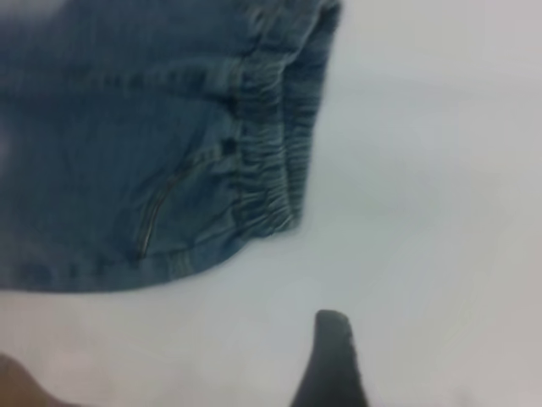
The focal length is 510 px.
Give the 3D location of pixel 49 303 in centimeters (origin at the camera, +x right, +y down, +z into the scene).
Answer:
(-16.7, 7.4, 40.1)

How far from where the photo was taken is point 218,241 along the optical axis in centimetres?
39.2

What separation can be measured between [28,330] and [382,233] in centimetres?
28.0

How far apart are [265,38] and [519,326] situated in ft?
0.993

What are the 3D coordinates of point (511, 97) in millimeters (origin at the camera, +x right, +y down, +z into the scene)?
(201, -90, 427)

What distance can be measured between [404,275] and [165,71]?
261 mm

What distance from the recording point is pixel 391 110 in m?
0.432

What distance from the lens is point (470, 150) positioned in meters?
0.414

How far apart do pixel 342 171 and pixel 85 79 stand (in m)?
0.239

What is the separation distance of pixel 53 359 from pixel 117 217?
0.115 meters

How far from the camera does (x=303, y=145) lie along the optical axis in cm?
42.0

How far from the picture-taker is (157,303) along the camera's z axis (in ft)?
1.294

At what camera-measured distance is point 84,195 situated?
42.3cm

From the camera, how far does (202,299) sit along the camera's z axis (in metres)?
0.392

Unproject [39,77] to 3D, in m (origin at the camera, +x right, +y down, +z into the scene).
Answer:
(-0.201, -0.115, 0.460)

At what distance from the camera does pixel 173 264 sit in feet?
1.288

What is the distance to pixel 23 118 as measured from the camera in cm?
45.0

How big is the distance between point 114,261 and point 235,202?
0.339ft
